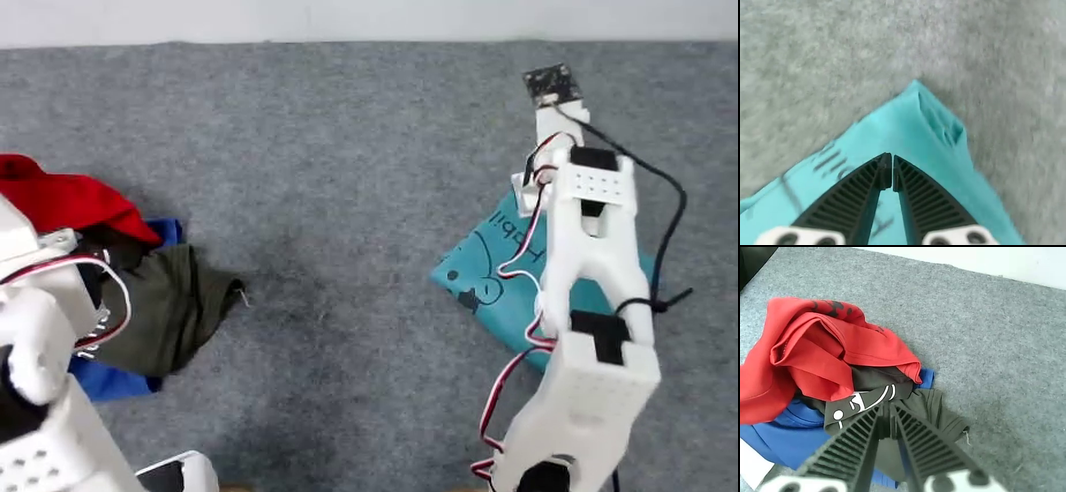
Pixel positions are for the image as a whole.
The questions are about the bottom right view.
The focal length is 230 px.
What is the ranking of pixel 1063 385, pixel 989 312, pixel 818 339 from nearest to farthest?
1. pixel 818 339
2. pixel 1063 385
3. pixel 989 312

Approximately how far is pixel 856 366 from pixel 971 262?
1.098 feet

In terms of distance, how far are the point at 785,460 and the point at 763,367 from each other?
122 mm

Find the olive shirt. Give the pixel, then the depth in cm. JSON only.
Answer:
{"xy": [936, 410], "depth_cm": 32.1}

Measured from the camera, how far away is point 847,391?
263 mm

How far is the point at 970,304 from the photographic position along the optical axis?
0.432 metres

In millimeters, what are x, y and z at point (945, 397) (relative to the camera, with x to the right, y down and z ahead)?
(67, 42, 356)

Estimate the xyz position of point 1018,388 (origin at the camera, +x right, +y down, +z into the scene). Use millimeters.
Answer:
(181, 29, 360)

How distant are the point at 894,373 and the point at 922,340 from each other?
11.5 cm

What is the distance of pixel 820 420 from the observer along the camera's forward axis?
0.891ft

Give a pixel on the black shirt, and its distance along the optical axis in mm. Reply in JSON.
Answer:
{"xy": [875, 378], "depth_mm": 286}

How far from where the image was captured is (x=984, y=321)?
16.36 inches

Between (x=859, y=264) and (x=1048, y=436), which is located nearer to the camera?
(x=1048, y=436)

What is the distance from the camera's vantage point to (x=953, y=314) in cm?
42.4

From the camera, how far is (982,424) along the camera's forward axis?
337 mm

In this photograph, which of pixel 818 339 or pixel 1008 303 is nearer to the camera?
pixel 818 339

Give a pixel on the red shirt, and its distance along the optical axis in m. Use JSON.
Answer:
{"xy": [816, 349], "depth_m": 0.220}

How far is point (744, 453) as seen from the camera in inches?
11.12

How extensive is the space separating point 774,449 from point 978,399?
27.9 cm

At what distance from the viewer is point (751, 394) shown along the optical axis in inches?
7.70

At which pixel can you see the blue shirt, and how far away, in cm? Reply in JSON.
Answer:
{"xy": [775, 433], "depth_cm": 25.4}
